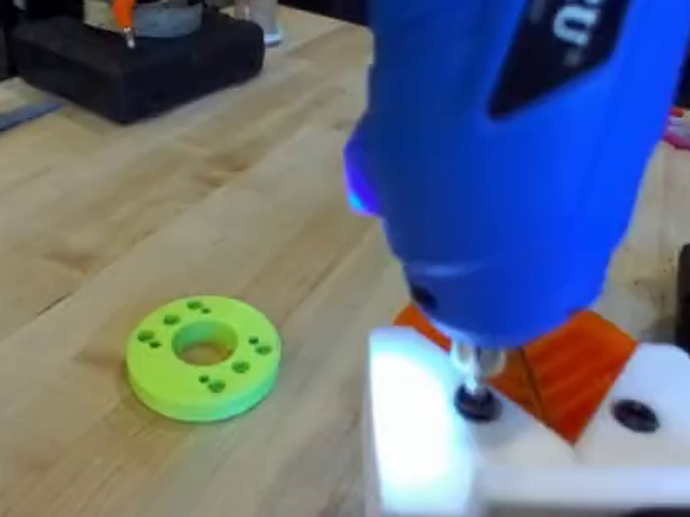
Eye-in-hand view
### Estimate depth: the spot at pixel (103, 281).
About 16.7 inches from the camera.

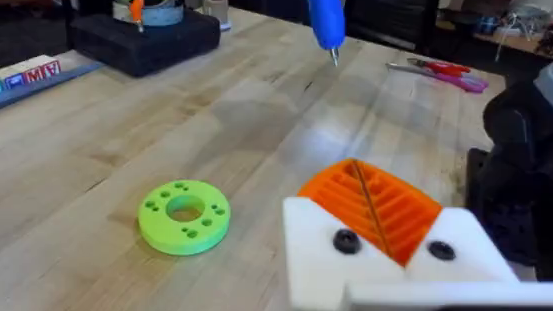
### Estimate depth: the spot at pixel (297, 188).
About 17.1 inches from the camera.

